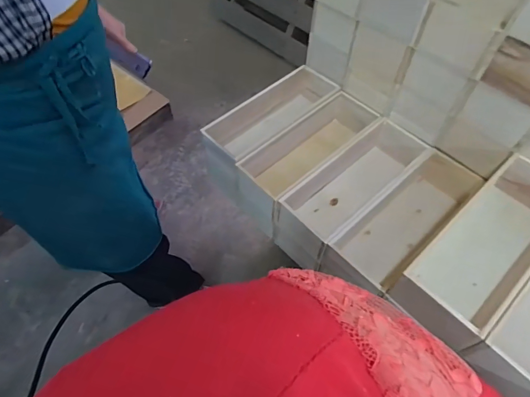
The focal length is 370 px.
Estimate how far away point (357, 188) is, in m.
0.75
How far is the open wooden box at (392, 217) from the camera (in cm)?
75.8
